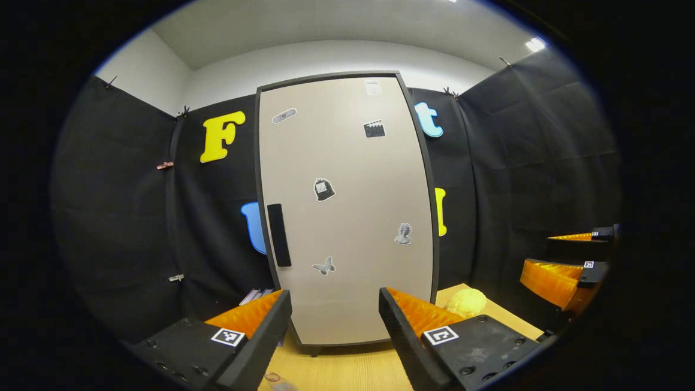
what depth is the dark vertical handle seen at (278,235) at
38.8 cm
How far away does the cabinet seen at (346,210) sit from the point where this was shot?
39.8 cm
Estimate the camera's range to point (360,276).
39.2 cm
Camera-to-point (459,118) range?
112.5 cm
